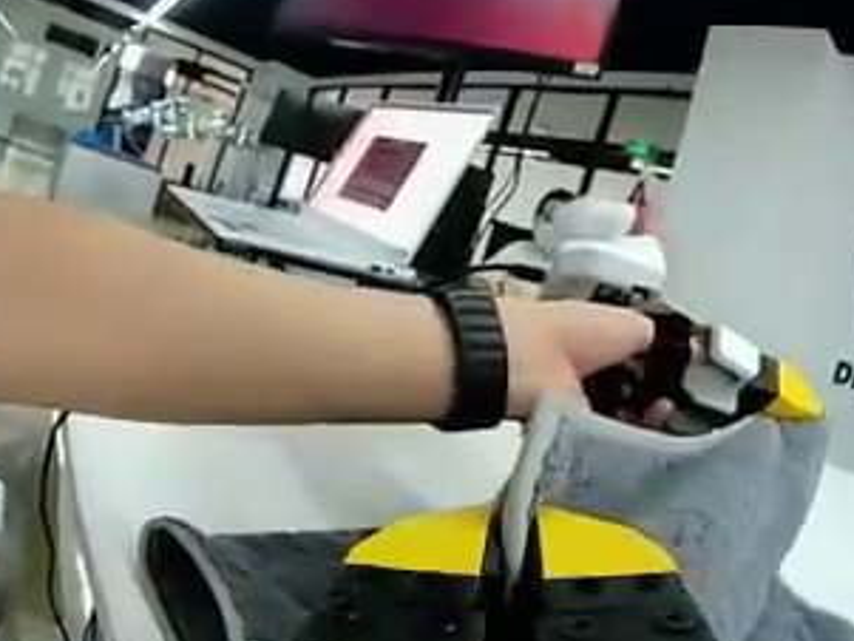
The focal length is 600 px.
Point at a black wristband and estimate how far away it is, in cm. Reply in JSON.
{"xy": [472, 313], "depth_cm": 25.9}
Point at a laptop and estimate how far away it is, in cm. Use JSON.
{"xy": [370, 208], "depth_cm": 84.0}
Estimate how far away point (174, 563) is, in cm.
19.8
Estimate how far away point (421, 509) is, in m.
0.382
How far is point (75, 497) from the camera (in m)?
0.231
